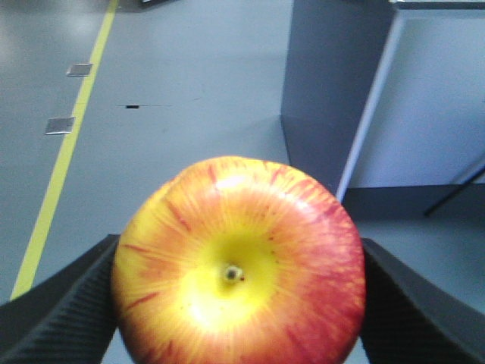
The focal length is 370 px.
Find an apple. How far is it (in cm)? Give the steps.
Location: (238, 265)
Edges: (114, 260), (363, 260)
Size in pixels = 363 - 114 = 249 px
Real size: about 7.1 cm
Depth = focal length * real size / size in pixels = 370 * 7.1 / 249 = 10.6 cm
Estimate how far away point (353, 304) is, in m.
0.10
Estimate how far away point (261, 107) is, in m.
1.87
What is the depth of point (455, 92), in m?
1.19
